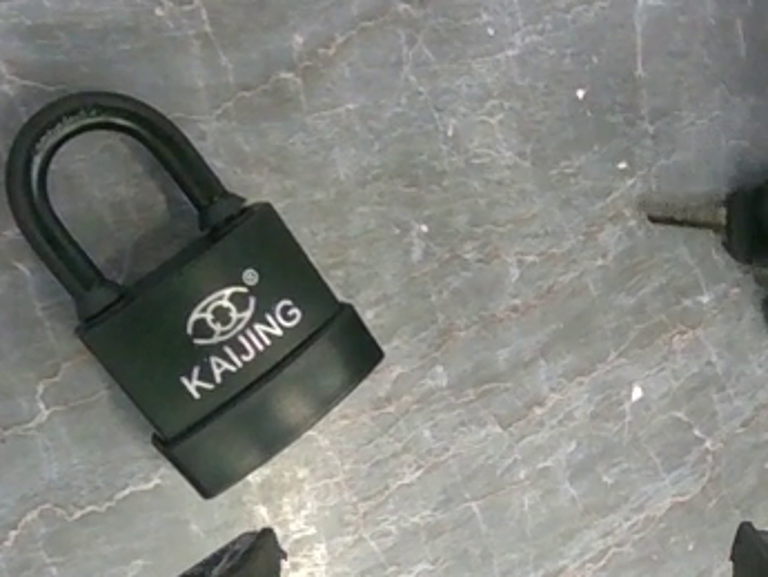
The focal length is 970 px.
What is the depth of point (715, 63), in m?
0.31
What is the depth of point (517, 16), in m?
0.27
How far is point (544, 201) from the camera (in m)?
0.28
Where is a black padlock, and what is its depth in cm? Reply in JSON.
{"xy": [225, 341], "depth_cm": 21.8}
